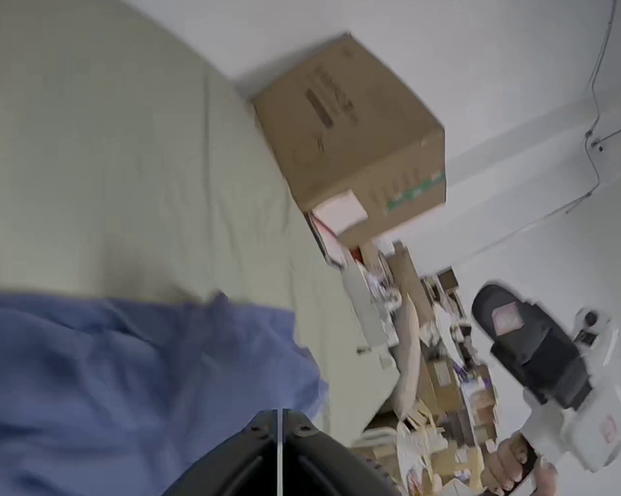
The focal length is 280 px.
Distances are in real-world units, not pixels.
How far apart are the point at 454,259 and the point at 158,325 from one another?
122.48 inches

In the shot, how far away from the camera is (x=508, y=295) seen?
0.584ft

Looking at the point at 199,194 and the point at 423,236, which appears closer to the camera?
the point at 199,194

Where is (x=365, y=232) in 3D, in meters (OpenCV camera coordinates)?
(0.229, -0.066, 1.164)

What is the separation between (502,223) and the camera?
8.854ft

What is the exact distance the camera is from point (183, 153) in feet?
1.305

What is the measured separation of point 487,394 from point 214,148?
3109 mm

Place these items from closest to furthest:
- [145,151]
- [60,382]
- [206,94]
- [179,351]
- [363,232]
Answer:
[60,382]
[179,351]
[145,151]
[206,94]
[363,232]

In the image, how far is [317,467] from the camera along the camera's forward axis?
62 millimetres

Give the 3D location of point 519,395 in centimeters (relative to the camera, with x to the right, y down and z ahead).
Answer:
(240.9, 149.2, 228.9)

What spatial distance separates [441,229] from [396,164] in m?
2.446

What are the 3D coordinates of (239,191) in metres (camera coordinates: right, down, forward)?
(-0.130, -0.110, 0.515)

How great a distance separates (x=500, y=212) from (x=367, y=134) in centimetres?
273.3

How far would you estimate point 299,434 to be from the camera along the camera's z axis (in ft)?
0.251

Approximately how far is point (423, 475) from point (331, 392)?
29.10 inches

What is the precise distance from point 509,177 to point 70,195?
10.605 feet

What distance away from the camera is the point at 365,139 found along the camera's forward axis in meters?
0.812

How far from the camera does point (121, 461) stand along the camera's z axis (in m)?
0.118

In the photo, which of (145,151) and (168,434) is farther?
(145,151)

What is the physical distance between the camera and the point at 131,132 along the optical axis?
0.304 meters

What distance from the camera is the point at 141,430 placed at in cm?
14.5

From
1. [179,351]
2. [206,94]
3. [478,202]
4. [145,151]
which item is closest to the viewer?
[179,351]

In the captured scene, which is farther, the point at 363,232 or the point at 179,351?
the point at 363,232
